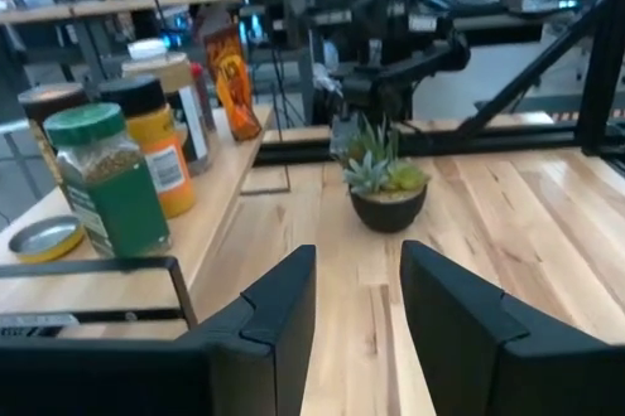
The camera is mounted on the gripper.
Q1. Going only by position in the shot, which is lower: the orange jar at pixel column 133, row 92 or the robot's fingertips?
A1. The robot's fingertips

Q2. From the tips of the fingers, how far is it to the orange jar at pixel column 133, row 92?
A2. About 254 millimetres

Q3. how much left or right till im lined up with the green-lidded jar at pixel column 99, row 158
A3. 147 millimetres left

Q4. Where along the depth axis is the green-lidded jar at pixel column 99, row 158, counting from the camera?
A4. About 247 millimetres

